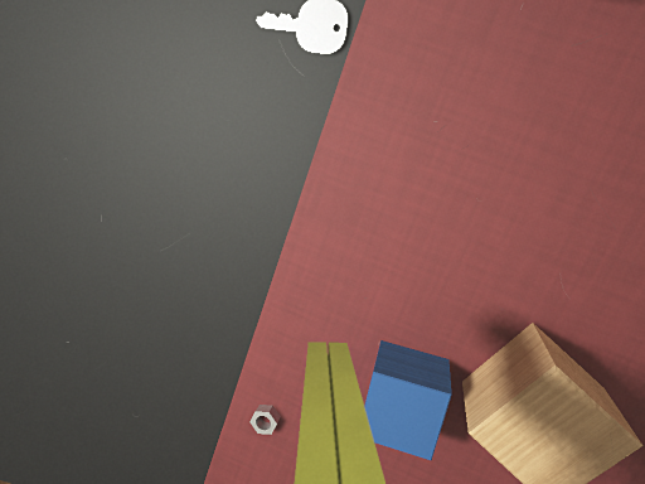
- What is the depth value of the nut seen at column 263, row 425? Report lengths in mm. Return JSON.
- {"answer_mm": 313}
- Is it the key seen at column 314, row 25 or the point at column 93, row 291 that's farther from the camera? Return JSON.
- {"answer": "point at column 93, row 291"}
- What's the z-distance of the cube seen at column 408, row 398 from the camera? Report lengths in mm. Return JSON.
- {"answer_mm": 246}
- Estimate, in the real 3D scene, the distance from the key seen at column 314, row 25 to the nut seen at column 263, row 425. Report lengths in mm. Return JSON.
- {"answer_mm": 246}
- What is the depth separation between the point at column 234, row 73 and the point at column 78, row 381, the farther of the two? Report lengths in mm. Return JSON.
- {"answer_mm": 74}
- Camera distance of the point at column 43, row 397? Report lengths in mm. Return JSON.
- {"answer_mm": 358}
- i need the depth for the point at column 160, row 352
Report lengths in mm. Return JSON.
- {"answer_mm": 326}
